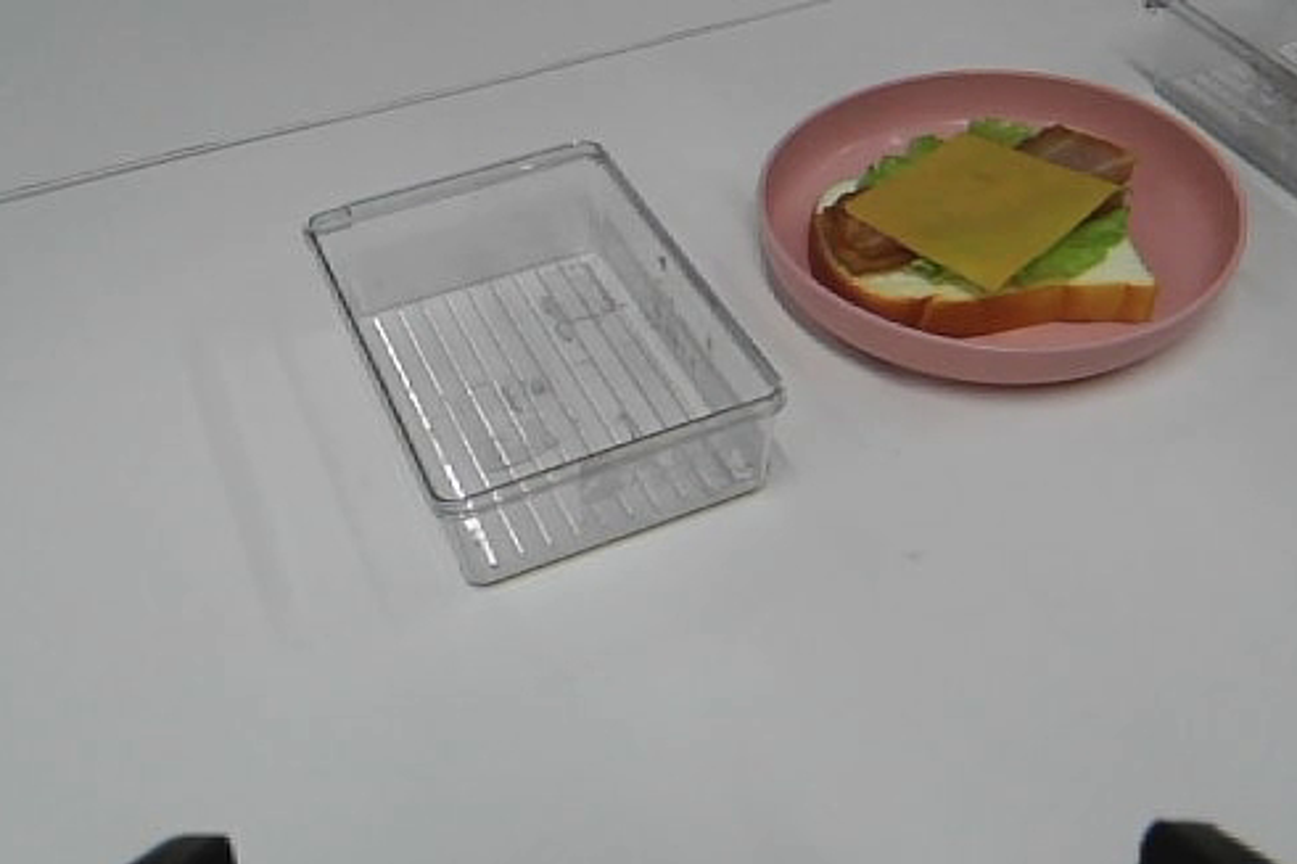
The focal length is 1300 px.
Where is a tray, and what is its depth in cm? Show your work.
Position in the image: (542, 358)
Endpoints: (392, 419), (701, 275)
Size in the image = √((701 - 392)² + (419 - 275)²) = 341 px
Actual size ≈ 13.8 cm
Depth = focal length × actual size / size in the image = 1300 × 13.8 / 341 = 52.6 cm
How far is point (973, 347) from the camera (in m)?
0.51
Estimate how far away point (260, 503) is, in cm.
50.3
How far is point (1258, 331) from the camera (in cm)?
55.3
